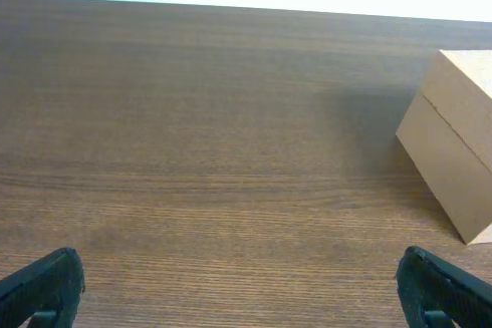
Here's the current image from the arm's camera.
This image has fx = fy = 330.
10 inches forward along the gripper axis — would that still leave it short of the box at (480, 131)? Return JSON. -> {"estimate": false}
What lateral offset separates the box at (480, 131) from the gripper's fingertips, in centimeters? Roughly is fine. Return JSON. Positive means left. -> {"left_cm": -18}
